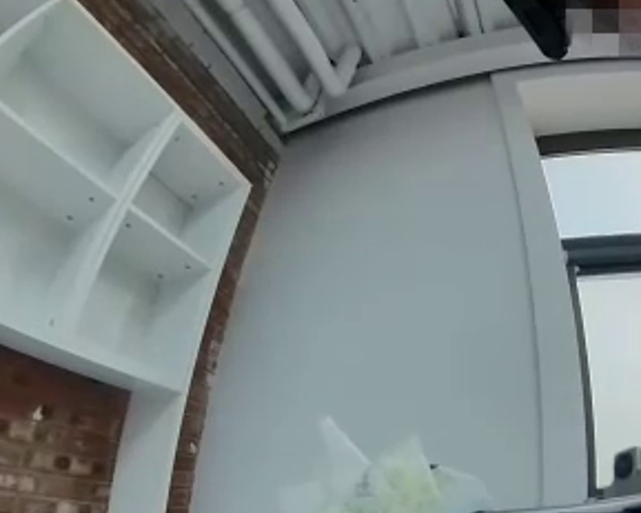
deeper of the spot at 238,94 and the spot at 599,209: the spot at 238,94
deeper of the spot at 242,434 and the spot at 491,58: the spot at 491,58
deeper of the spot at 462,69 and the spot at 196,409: the spot at 462,69
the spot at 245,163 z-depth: 5.2 feet
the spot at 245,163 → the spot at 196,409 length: 3.6 feet
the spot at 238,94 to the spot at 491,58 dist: 3.7 feet
